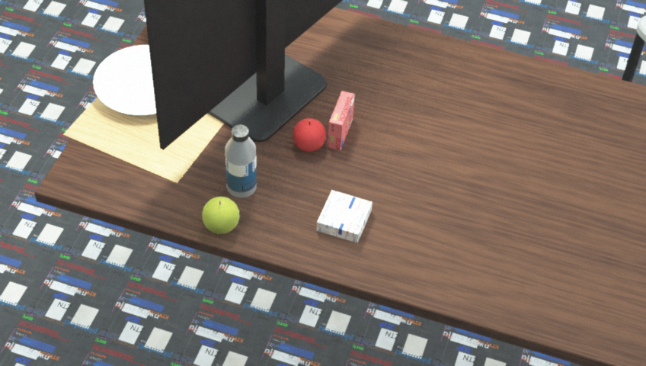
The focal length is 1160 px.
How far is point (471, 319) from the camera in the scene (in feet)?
6.449

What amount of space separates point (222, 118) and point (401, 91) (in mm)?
363

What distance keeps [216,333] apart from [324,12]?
0.949 metres

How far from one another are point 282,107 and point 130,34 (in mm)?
1446

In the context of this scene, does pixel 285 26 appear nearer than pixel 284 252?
No

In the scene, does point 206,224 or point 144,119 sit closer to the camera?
point 206,224

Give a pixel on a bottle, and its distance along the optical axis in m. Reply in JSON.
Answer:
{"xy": [241, 163], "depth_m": 2.048}

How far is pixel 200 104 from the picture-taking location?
6.897 ft

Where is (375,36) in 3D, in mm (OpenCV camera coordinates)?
(110, -303, 2411)

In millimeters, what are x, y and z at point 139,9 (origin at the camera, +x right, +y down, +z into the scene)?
(-578, -545, 3648)

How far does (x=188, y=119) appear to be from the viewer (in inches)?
82.45

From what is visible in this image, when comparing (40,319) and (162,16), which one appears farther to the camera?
(40,319)

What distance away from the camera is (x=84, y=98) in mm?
3390

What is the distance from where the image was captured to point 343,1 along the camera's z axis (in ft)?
12.151

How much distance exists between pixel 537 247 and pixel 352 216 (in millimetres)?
335

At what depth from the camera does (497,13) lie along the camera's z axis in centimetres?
369.3

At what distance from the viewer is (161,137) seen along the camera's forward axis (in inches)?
80.83

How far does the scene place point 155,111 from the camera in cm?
222.1
